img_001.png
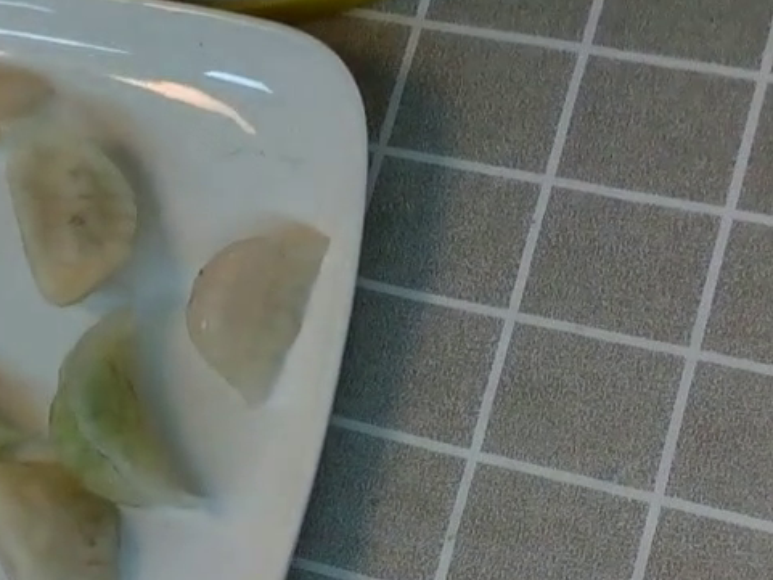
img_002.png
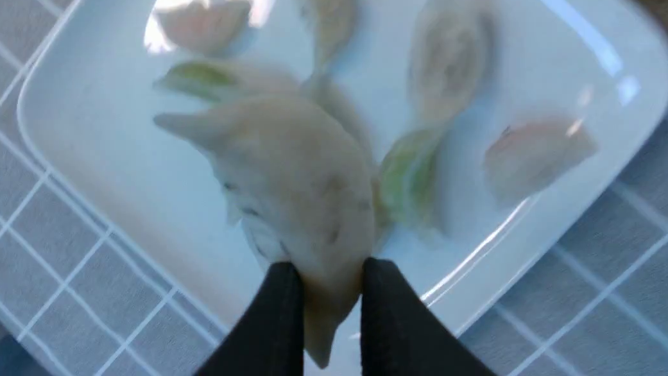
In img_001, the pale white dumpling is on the left.
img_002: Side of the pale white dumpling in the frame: right.
